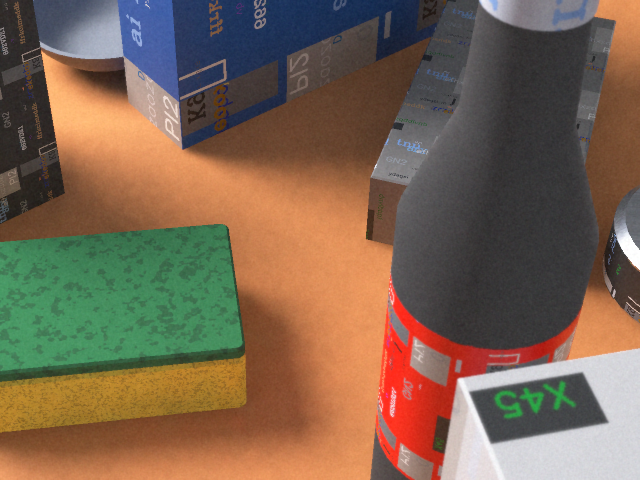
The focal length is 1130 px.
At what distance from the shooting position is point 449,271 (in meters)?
0.317

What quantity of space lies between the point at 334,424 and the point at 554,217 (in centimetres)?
17.5

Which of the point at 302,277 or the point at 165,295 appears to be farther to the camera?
the point at 302,277

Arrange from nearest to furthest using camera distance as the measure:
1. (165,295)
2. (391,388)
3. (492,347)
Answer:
(492,347) → (391,388) → (165,295)

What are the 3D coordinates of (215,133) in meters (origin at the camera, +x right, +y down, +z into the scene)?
(-0.054, -0.055, 0.584)

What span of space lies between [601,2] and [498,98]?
435 millimetres

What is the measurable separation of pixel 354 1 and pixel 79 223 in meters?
0.188

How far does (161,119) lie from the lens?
580mm

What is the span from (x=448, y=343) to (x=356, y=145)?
26.2 cm

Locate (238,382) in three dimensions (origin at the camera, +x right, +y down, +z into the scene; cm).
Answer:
(-3.2, 5.6, 44.4)

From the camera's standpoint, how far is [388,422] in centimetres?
38.2

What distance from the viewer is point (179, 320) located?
441mm

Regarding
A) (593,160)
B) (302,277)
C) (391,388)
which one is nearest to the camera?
(391,388)

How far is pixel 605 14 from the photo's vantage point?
682 millimetres

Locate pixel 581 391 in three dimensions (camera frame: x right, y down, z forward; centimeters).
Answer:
(5.9, 3.4, 25.4)

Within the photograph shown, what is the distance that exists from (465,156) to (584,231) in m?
0.043

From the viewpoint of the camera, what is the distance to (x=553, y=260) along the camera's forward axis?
31.3cm

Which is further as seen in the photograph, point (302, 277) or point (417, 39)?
point (417, 39)

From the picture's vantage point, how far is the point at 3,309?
443 millimetres

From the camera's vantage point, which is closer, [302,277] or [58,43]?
[302,277]

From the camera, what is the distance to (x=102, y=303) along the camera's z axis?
447 mm

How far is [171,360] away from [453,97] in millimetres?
206

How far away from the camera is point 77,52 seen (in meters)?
0.631
